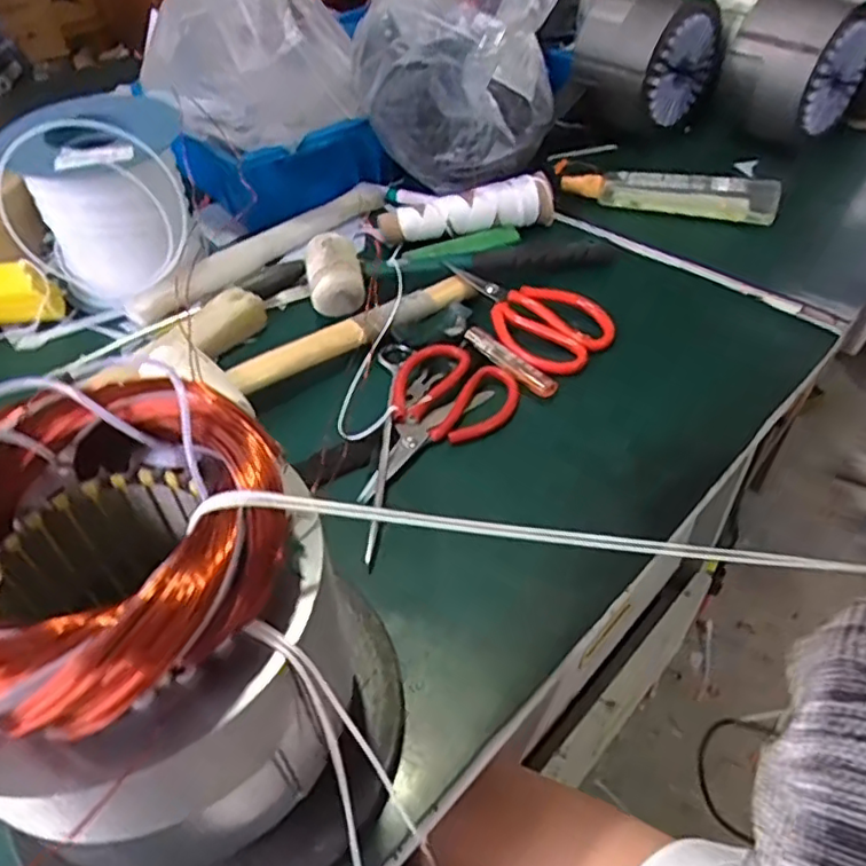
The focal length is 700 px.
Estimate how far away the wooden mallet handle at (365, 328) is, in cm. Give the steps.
Edge pixels: (233, 383), (466, 284)
Actual size across the line of sight ≈ 21.2 cm
Apparent size = sqrt((466 - 233)^2 + (383 - 284)^2) = 253 px
Depth = focal length * actual size / apparent size = 700 * 21.2 / 253 = 58.7 cm
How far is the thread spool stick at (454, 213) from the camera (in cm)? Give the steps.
Edge pixels: (375, 221), (553, 199)
Actual size across the line of sight ≈ 18.1 cm
Apparent size = sqrt((553 - 375)^2 + (221 - 199)^2) = 179 px
Depth = focal length * actual size / apparent size = 700 * 18.1 / 179 = 70.8 cm
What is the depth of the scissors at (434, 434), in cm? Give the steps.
Edge pixels: (519, 386), (365, 546)
Actual size across the line of sight ≈ 16.4 cm
Apparent size = sqrt((519 - 365)^2 + (546 - 386)^2) = 222 px
Depth = focal length * actual size / apparent size = 700 * 16.4 / 222 = 51.7 cm
